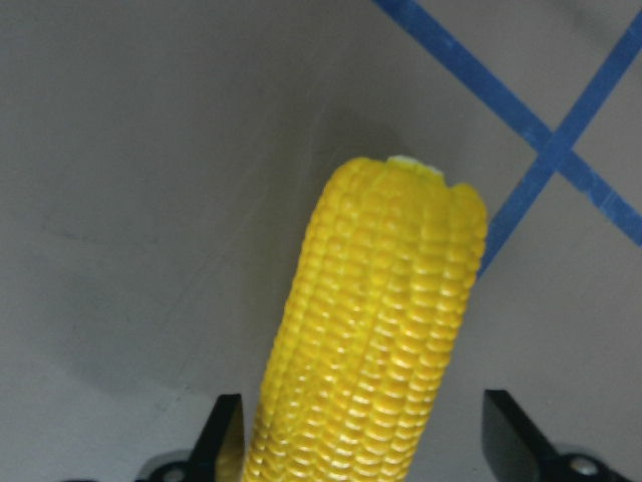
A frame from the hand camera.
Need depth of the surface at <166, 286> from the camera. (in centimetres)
15.1 centimetres
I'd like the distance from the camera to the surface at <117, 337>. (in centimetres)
15.0 centimetres
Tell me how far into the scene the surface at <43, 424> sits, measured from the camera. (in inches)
5.9 inches
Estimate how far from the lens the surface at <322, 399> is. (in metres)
0.124 metres
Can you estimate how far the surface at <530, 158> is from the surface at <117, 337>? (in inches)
6.2 inches
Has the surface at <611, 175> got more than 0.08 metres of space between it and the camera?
yes
